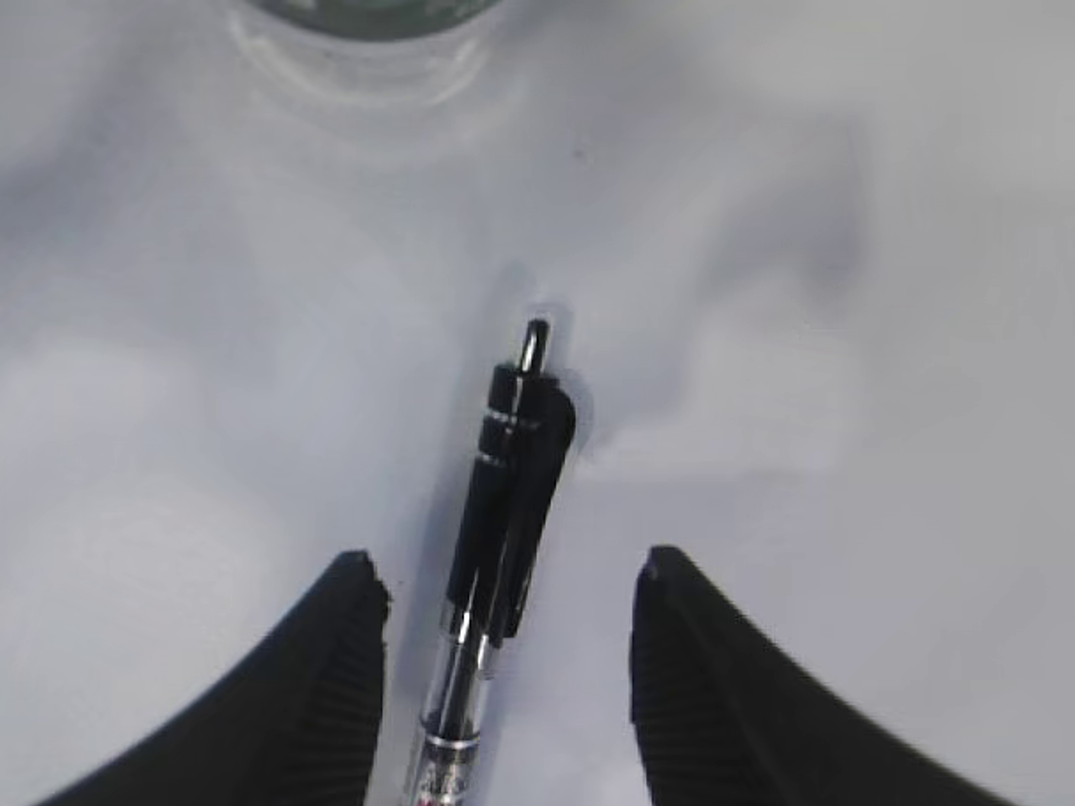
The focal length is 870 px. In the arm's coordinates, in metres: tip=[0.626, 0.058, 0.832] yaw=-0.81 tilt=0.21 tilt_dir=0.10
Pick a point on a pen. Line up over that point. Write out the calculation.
Pen: at (494, 587)
Spot straight below the gripper: (476, 488)
Gap right in the picture ≈ 0.003 m
Gap up in the picture ≈ -0.018 m
Picture right, in the arm's axes = (cos(yaw), sin(yaw)) = (cos(-0.81), sin(-0.81)) = (0.689, -0.724)
Picture up, in the arm's axes = (-sin(yaw), cos(yaw)) = (0.724, 0.689)
Move = gap right * picture right + gap up * picture up = 0.003 * (0.689, -0.724) + (-0.018) * (0.724, 0.689) = (-0.011, -0.015) m
Target = tip + move = (0.626, 0.058) + (-0.011, -0.015) = (0.615, 0.043) m
Length of the move = sqrt((-0.011)^2 + (-0.015)^2) = 0.019 m
Lined up before the move (within 0.02 m)? 0.019 < 0.02, so yes
